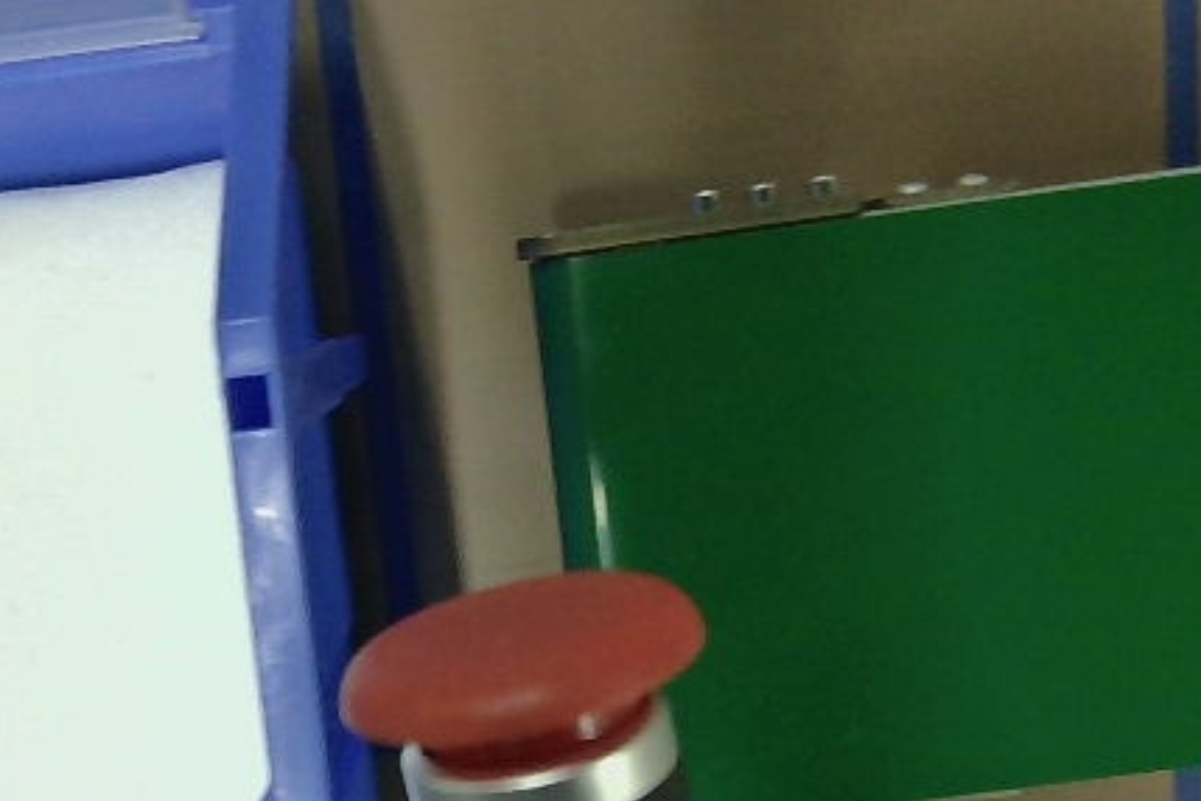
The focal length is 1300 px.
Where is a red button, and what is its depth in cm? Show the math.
Location: (522, 676)
Edges: (342, 713), (704, 638)
Span in pixels = √((704 - 342)² + (713 - 638)²) = 370 px
True span ≈ 4.0 cm
Depth = focal length × true span / span in pixels = 1300 × 4.0 / 370 = 14.1 cm
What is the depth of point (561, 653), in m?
0.133
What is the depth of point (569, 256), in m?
0.312
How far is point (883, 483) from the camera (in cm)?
32.4
